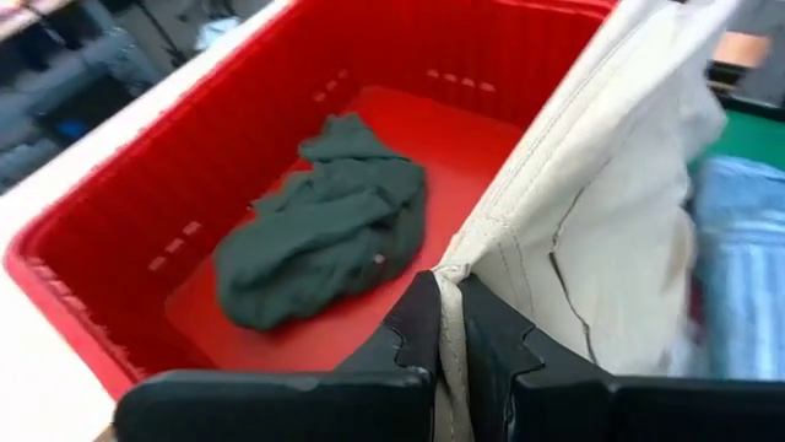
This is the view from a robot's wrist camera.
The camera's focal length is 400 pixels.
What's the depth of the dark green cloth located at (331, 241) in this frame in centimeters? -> 47.2 centimeters
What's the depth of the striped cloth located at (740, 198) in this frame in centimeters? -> 38.8 centimeters
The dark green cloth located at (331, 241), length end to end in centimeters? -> 30.0 centimeters
